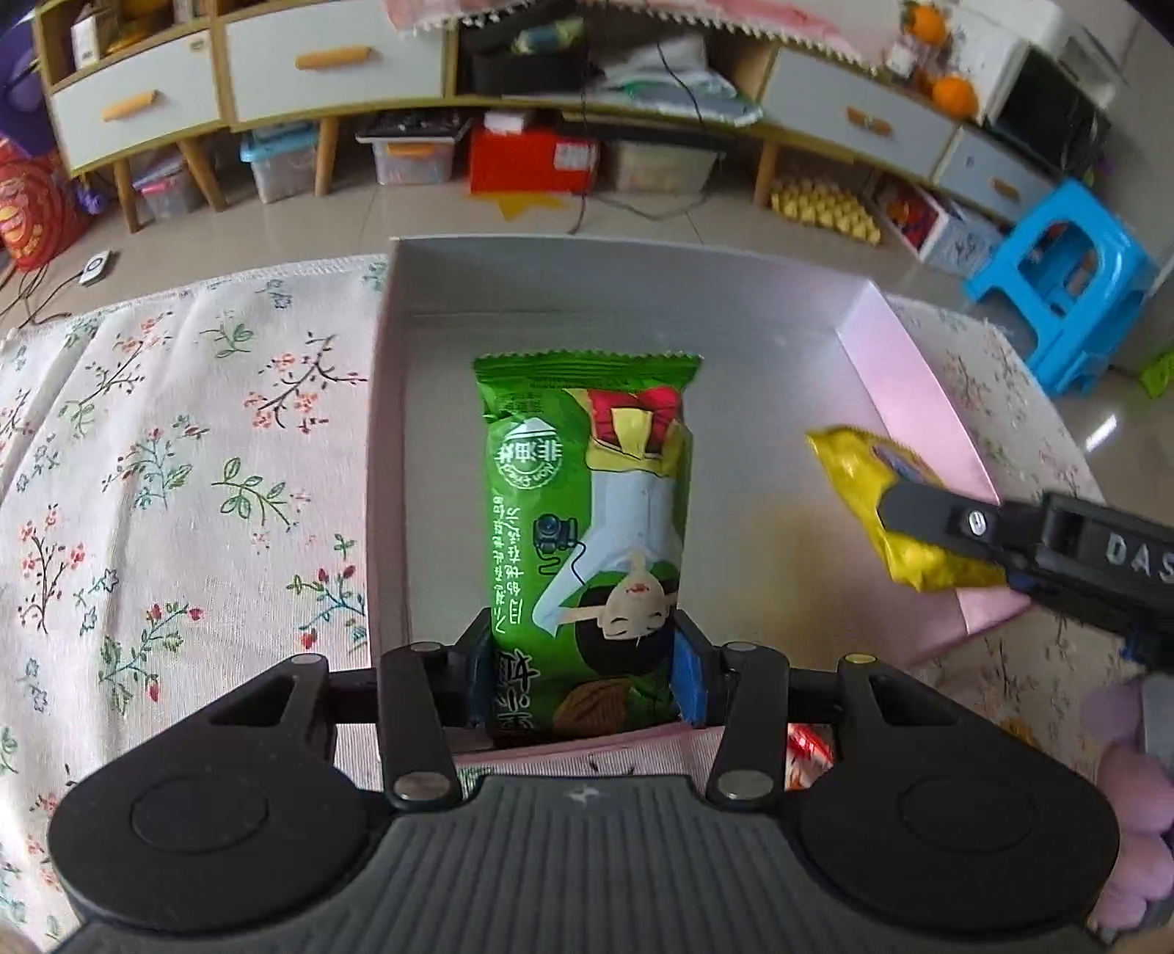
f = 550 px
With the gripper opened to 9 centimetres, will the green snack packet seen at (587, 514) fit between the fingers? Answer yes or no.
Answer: yes
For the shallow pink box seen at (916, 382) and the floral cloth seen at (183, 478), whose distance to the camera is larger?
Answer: the shallow pink box
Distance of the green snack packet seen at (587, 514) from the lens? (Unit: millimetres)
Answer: 110 millimetres
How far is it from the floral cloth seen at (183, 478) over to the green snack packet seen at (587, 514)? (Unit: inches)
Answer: 6.9 inches
